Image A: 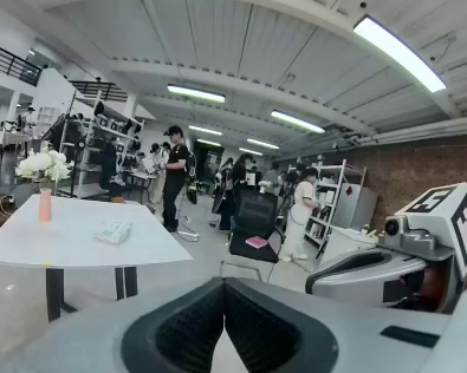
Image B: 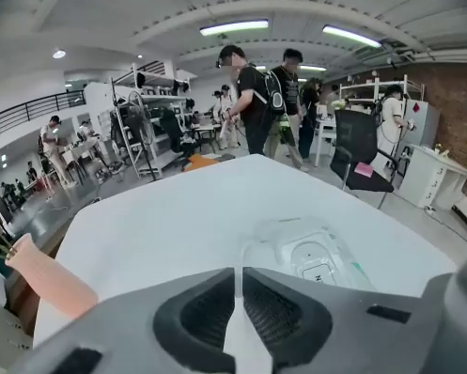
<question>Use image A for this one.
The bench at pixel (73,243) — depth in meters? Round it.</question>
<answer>Maybe 0.5 m.</answer>
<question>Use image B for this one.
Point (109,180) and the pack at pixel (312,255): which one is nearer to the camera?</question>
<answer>That would be the pack at pixel (312,255).</answer>
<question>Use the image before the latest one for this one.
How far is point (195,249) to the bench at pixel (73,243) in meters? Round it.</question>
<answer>~2.0 m</answer>
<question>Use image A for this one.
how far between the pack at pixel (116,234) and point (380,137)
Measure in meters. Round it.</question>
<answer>That's roughly 4.2 m.</answer>
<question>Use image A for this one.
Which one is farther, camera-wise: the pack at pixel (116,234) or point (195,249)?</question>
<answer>Point (195,249) lies farther out.</answer>
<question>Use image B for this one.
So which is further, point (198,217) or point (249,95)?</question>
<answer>Point (249,95) is more distant.</answer>
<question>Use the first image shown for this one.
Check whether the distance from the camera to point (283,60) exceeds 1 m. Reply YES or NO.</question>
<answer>YES.</answer>
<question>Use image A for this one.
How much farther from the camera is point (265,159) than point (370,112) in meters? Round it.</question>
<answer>It's 2.6 m farther away.</answer>
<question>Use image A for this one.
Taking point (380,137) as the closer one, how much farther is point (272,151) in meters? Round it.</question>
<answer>2.5 m.</answer>
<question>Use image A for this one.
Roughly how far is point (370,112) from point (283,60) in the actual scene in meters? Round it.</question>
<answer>Roughly 2.0 m in a straight line.</answer>
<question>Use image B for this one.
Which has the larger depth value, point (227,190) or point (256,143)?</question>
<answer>The farther one is point (256,143).</answer>
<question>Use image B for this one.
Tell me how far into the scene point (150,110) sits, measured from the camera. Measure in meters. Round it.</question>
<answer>2.3 m from the camera.</answer>
